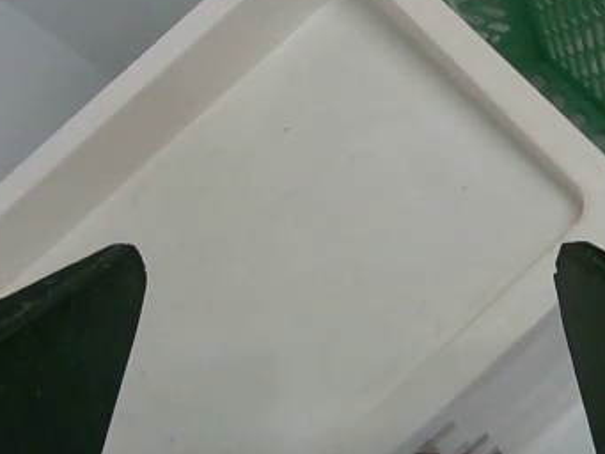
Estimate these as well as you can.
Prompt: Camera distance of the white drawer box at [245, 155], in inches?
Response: Depth: 12.5 inches.

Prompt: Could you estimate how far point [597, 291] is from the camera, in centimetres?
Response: Around 12.1 centimetres.

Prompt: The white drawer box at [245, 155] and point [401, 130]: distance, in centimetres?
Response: Best guess: 7.4 centimetres.

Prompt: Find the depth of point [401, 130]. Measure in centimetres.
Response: The depth is 28.7 centimetres.

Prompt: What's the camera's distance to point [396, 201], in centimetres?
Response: 27.9 centimetres from the camera.

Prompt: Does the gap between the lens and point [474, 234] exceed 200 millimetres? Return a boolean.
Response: True

